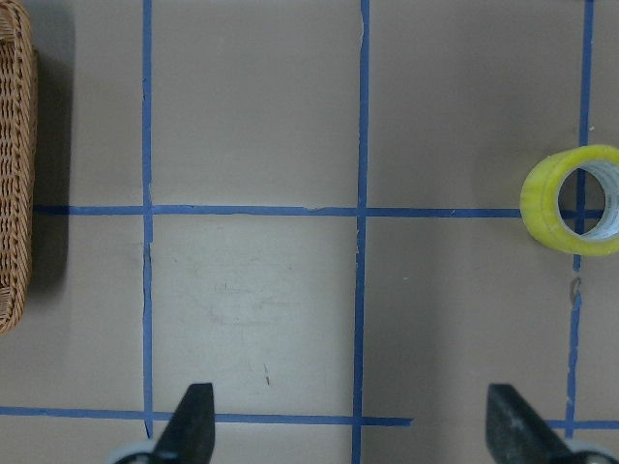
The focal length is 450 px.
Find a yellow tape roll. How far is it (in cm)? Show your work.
Position in the image: (598, 159)
Endpoints: (569, 151), (569, 252)
Size in pixels = 252 - 151 = 101 px
Real size ≈ 10.1 cm
Distance from the camera = focal length × real size / size in pixels = 450 × 10.1 / 101 = 45.0 cm
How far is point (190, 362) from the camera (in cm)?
51.1
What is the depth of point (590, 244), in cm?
44.7
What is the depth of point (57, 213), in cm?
50.5
